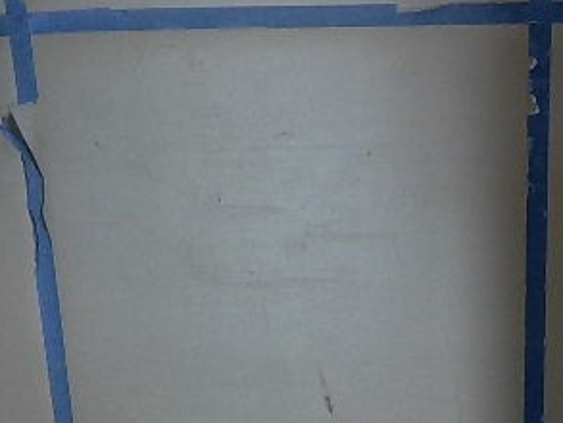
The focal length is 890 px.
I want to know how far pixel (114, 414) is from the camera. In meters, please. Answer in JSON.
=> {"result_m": 0.480}
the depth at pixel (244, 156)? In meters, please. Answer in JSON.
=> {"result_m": 0.427}
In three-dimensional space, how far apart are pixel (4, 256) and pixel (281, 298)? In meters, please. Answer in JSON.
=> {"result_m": 0.139}
